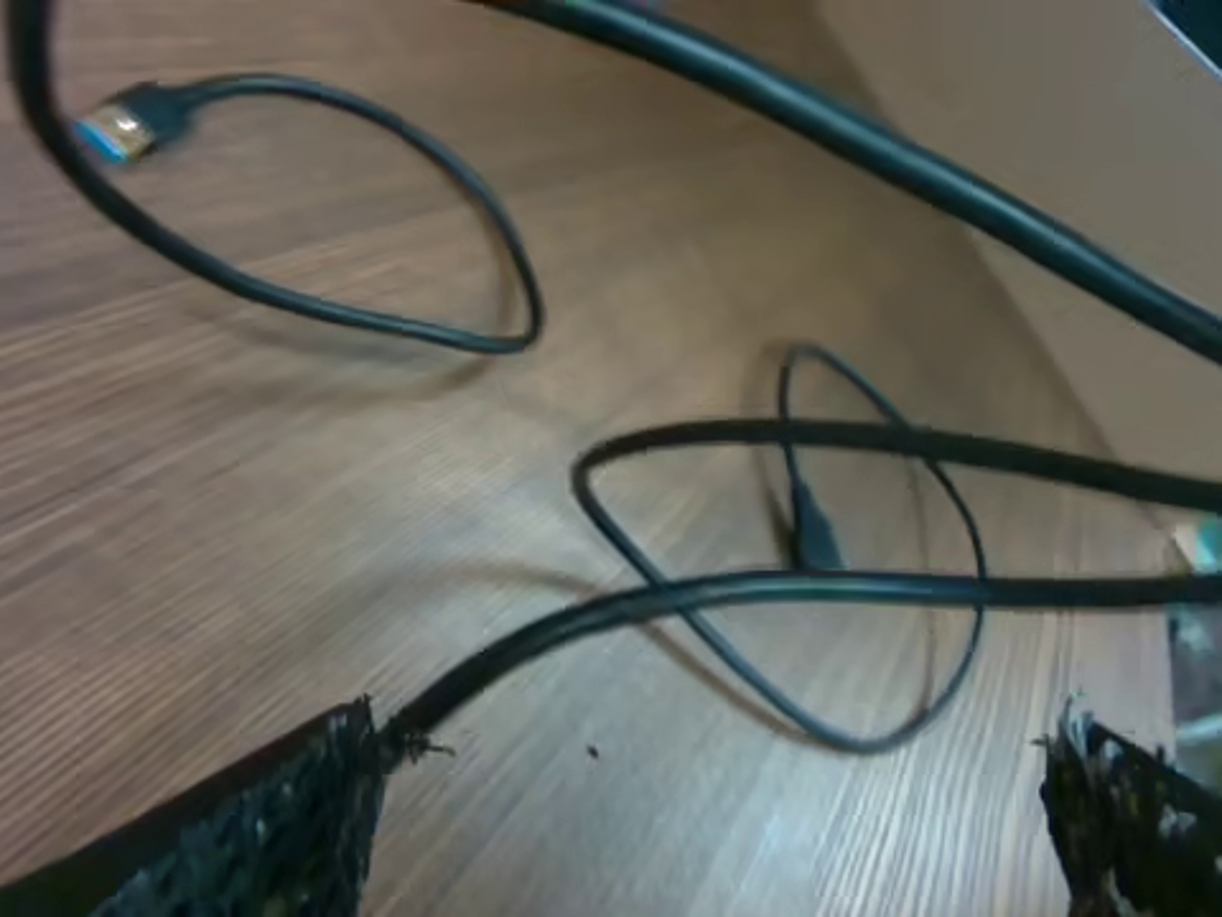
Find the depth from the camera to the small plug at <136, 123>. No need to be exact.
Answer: 23cm
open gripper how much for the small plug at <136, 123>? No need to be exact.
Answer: 2cm
